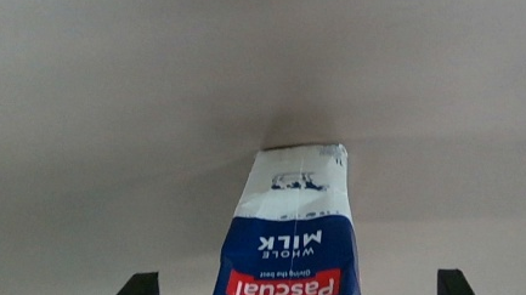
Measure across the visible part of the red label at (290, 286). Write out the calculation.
Actual span ≈ 5.5 cm
Edges: (226, 287), (339, 286)
Span in pixels = √((339 - 226)² + (287 - 286)²) = 113 px
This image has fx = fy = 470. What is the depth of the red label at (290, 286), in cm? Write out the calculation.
Distance = focal length × actual span / span in pixels = 470 × 5.5 / 113 = 22.9 cm
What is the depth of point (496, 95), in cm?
36.1
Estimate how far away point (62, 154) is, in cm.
38.8
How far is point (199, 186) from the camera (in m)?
0.398
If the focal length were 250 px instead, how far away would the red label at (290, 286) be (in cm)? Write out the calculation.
Distance = focal length × actual span / span in pixels = 250 × 5.5 / 113 = 12.2 cm
